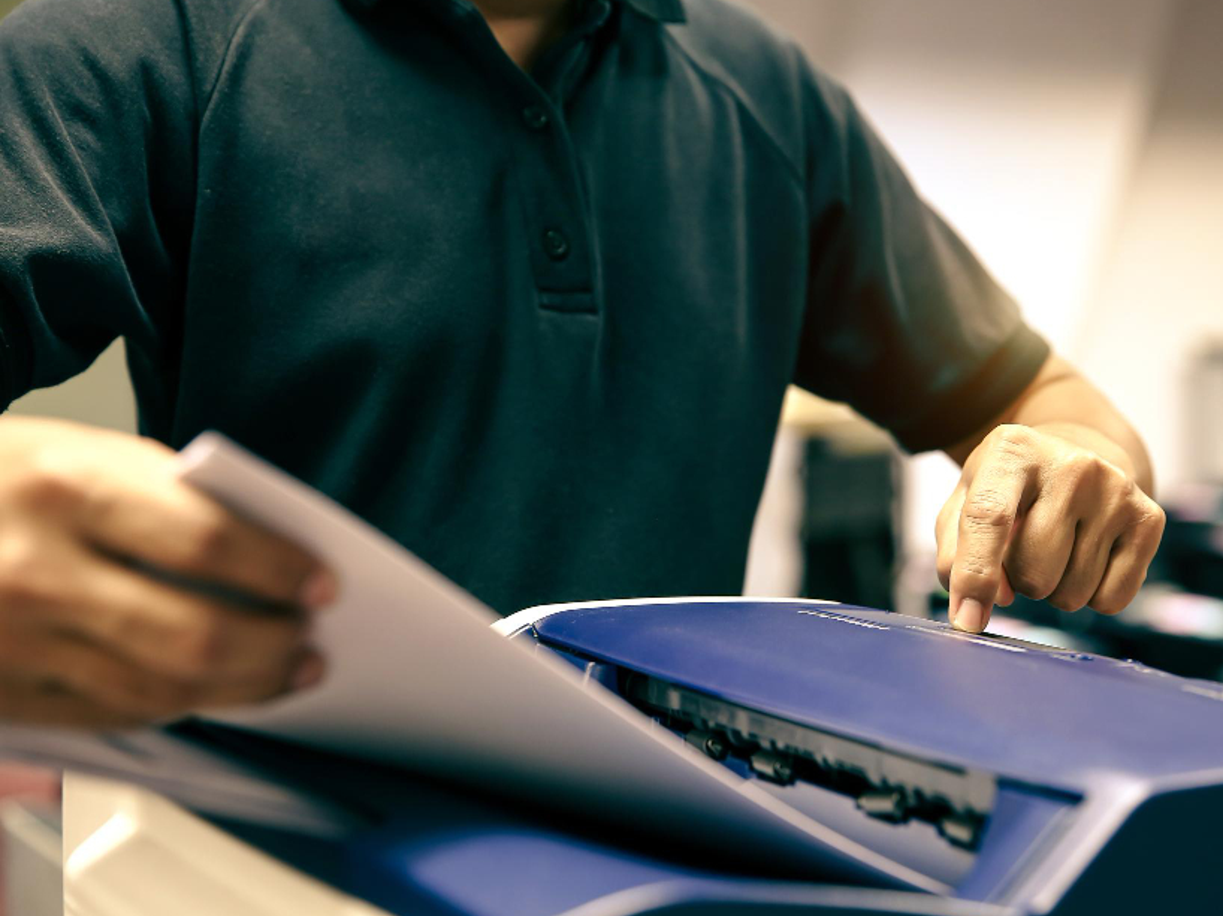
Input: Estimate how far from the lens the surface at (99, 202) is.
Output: 84.0 cm, roughly.
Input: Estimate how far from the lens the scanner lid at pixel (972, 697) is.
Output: 64.7 cm, roughly.
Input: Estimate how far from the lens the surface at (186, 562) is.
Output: 50.2 cm, roughly.
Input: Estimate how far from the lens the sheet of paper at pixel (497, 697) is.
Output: 53.6 cm, roughly.
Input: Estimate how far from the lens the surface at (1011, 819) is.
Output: 57.9 cm, roughly.
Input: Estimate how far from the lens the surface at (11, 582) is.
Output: 50.8 cm, roughly.
